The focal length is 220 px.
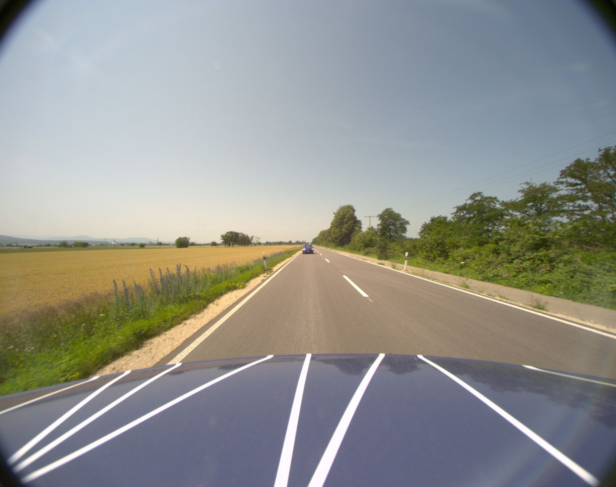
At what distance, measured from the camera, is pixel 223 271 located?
10522 mm

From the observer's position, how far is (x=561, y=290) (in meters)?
7.36

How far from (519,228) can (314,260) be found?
558 inches

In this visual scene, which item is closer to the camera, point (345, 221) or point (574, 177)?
point (574, 177)

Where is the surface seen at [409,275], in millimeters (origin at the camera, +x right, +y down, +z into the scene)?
(5660, 1652, 12202)

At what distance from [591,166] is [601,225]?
7220 mm

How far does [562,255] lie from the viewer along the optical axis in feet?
31.6

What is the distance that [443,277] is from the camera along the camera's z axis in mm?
12232

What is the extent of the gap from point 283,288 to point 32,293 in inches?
494

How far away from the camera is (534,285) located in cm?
859

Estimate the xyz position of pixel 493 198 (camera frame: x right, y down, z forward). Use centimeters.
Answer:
(3596, -926, 4215)

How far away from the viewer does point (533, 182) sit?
35.5 metres

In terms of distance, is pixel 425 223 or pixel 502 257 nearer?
pixel 502 257

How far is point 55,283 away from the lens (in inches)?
511

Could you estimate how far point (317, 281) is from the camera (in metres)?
9.54

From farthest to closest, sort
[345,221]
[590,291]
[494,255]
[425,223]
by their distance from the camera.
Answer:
[345,221] > [425,223] > [494,255] > [590,291]

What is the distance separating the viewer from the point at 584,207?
2634 centimetres

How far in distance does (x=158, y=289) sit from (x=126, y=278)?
11.2 m

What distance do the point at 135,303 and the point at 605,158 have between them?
43949mm

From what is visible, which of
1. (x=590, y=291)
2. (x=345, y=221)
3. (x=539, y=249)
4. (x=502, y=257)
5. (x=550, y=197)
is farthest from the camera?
(x=345, y=221)

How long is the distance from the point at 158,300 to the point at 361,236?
127ft

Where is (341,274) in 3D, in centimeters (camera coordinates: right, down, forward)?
(169, 151, 1131)

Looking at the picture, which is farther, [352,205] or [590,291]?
[352,205]
